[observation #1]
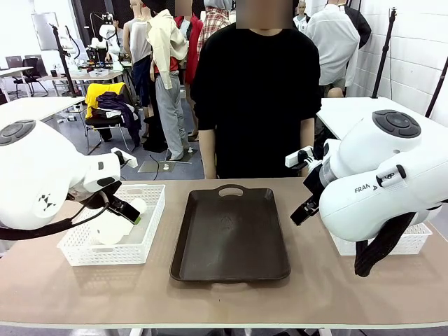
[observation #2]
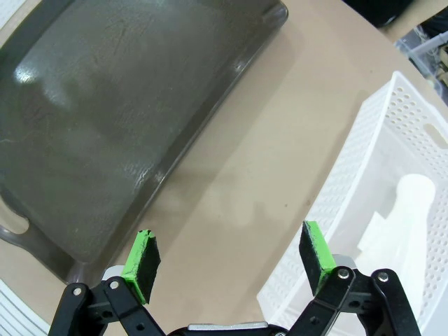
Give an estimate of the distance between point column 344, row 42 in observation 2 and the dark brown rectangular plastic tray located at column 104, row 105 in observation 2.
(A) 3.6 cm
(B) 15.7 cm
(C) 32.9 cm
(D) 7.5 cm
(C)
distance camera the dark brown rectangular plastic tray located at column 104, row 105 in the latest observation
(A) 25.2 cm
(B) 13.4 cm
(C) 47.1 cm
(A)
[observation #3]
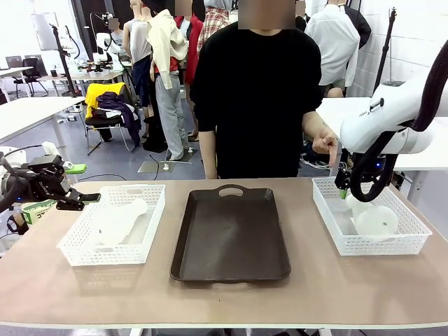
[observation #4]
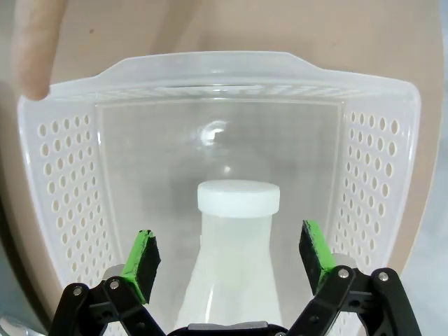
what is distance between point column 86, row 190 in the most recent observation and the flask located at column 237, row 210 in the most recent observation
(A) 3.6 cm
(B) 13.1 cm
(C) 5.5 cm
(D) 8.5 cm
(B)
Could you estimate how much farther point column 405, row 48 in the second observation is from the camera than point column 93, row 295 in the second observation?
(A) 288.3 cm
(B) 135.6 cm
(B)
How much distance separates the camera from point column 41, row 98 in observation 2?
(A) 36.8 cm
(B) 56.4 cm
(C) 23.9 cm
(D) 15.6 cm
(C)
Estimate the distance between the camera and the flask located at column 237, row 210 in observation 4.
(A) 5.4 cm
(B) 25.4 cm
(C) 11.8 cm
(C)
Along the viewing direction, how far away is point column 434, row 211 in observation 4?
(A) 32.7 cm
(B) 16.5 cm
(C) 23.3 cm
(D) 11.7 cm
(C)
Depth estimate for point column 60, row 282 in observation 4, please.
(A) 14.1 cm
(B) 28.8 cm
(A)
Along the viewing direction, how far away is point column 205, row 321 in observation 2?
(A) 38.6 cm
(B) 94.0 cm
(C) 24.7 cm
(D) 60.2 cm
(C)
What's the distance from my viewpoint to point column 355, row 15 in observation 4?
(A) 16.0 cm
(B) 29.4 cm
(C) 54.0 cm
(A)
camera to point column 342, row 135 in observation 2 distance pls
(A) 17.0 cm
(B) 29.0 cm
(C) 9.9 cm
(B)
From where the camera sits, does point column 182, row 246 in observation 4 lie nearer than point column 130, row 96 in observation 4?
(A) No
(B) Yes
(A)
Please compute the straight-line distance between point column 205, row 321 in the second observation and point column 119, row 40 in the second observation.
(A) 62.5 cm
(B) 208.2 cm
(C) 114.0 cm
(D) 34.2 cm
(D)
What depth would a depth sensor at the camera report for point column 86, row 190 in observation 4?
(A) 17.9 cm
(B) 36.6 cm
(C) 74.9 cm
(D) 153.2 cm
(A)
